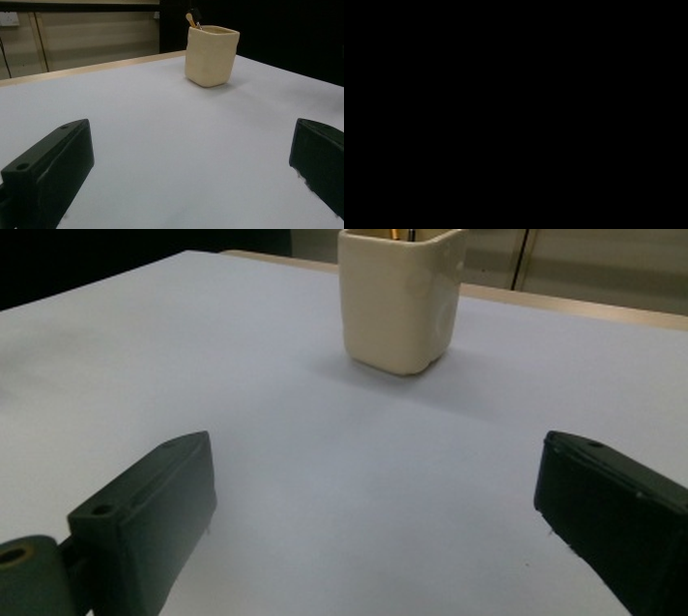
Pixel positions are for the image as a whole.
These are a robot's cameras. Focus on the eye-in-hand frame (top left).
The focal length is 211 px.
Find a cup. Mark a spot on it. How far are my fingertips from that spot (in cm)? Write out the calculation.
Where the fingertips would meet: at (188, 127), depth ≈ 11.4 cm
Cup: at (211, 55), depth ≈ 39.9 cm
Forward = object depth - fingertip depth = 39.9 - 11.4 = 28.5 cm
Right of the fingertips ≈ 6.8 cm
Down from the fingertips ≈ -11.7 cm
Total distance = √(forward² + right² + down²) = √(28.5² + 6.8² + (-11.7)²) = 31.5 cm
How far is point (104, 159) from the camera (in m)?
0.243
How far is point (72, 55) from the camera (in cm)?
147.1
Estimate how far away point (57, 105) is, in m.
0.336
